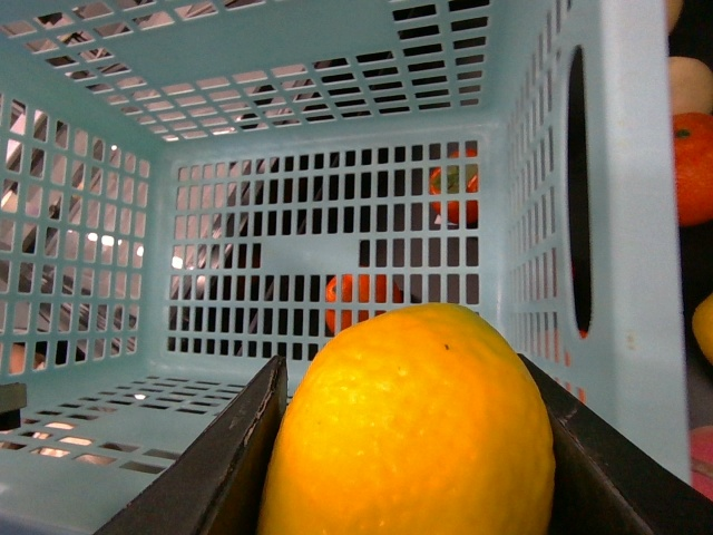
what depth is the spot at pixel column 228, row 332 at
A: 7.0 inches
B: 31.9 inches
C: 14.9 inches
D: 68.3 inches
C

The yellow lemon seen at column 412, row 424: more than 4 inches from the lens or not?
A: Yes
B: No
B

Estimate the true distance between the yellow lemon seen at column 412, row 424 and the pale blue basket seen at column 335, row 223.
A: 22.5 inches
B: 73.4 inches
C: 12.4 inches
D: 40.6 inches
C

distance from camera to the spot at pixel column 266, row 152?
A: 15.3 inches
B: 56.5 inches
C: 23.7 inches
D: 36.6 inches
A

